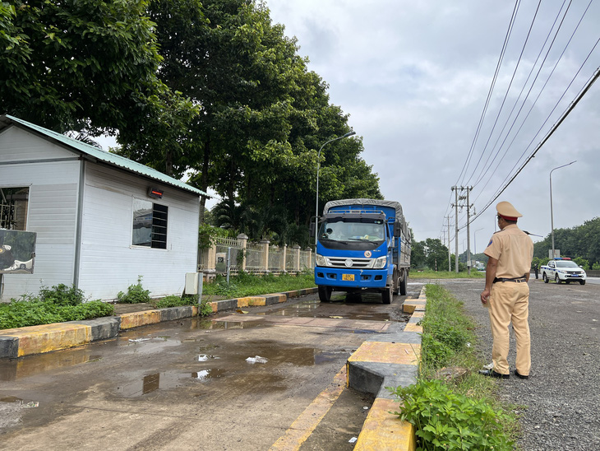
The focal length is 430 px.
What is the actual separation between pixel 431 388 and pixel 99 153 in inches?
327

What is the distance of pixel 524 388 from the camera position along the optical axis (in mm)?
4043

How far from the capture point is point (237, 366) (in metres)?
4.80

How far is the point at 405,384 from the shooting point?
3303 millimetres

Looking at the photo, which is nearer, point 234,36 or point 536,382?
point 536,382

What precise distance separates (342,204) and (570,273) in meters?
19.4

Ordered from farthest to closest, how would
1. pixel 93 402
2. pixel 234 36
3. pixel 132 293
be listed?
pixel 234 36
pixel 132 293
pixel 93 402

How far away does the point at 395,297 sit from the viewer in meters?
16.1

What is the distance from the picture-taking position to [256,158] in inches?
738

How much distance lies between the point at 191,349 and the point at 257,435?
304 cm

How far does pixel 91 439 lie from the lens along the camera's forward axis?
9.18 feet

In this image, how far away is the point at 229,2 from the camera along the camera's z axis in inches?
691

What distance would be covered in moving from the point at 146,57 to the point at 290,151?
9924mm

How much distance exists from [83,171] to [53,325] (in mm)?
3585

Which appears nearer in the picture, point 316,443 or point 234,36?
point 316,443

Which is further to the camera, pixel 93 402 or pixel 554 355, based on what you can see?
pixel 554 355

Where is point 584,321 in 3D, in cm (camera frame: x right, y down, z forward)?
(598, 201, 903)

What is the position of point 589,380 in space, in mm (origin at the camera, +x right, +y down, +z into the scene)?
(2868, 1534, 4258)

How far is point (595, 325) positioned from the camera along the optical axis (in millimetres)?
8406

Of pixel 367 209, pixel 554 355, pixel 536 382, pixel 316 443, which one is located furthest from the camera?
pixel 367 209

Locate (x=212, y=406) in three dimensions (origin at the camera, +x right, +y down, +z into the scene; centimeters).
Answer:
(-71, 146, 348)

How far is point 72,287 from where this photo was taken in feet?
27.4

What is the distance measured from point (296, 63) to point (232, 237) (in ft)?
35.0
